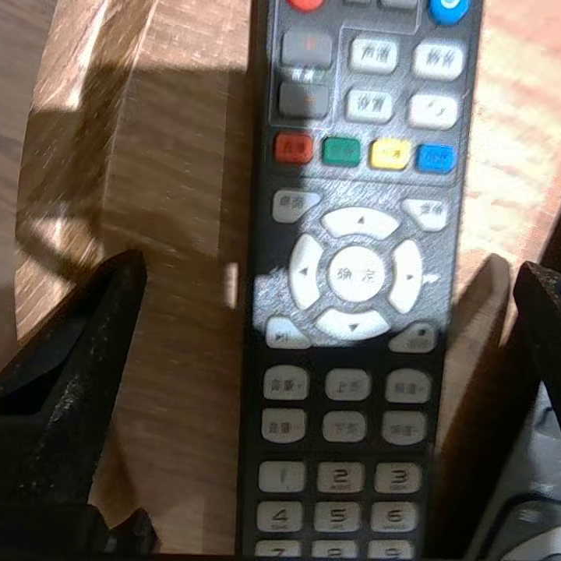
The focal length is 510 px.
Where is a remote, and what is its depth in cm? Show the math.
Position in the image: (365, 61)
Opposite edges: (247, 274), (452, 280)
Size in the image = sqrt((452 - 247)^2 + (280 - 274)^2) = 205 px
True size ≈ 4.7 cm
Distance = focal length * true size / size in the image = 510 * 4.7 / 205 = 11.7 cm
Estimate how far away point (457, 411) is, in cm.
14.2
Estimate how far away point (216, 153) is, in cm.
12.7
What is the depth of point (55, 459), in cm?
7.3
